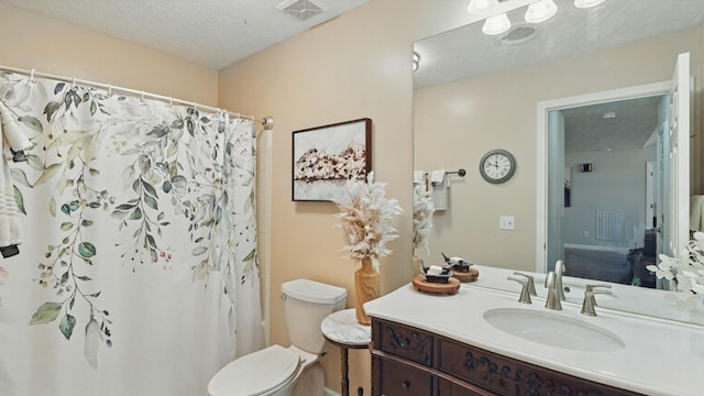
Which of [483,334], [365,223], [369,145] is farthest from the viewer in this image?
[369,145]

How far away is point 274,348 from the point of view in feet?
5.98

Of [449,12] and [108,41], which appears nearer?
[449,12]

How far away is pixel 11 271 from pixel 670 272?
261cm

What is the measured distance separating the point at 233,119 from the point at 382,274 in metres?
1.52

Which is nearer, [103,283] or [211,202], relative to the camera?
[103,283]

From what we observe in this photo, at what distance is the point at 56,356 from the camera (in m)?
1.53

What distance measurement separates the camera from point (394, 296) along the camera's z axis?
4.42 ft

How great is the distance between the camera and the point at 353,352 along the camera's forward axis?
1.78 meters

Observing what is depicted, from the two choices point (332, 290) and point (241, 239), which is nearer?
point (332, 290)

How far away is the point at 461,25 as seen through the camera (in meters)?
1.46

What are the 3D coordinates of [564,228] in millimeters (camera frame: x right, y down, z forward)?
(846, 120, 1253)

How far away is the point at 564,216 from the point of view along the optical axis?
1250 millimetres

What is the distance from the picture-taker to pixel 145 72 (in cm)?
231

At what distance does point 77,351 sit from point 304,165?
1518 millimetres

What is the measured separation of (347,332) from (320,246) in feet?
2.20

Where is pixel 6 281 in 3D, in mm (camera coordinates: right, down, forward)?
(-1560, 374, 1421)

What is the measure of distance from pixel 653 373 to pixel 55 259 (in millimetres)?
2299

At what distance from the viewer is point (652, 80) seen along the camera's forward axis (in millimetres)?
1094

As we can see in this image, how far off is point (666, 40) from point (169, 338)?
8.73ft

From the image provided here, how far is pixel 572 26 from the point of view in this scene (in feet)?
4.08

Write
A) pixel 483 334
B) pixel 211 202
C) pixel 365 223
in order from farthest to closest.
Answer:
pixel 211 202
pixel 365 223
pixel 483 334

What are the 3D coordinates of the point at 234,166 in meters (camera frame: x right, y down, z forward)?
(-0.79, -0.21, 2.13)
